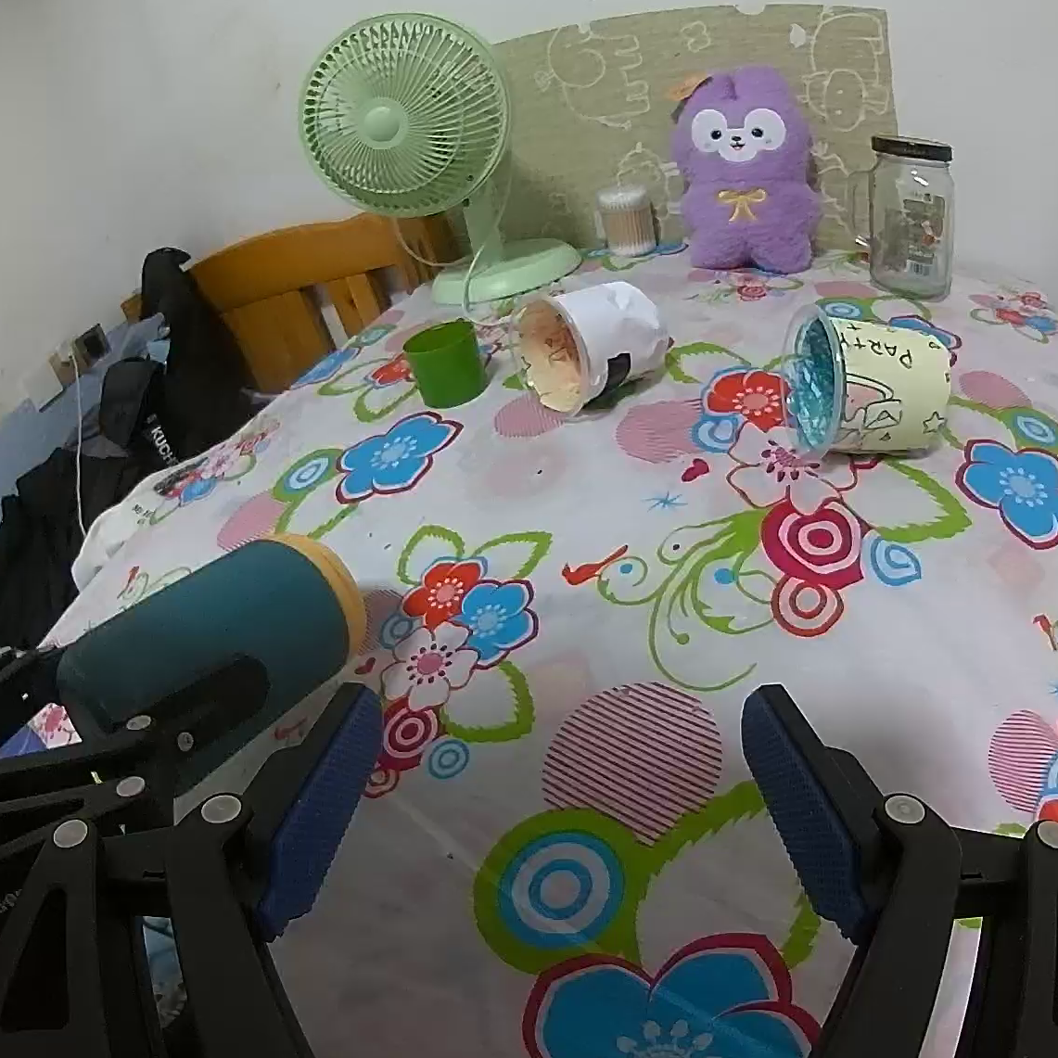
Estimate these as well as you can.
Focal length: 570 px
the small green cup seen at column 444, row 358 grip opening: 0.048 m
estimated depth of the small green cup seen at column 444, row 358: 0.361 m
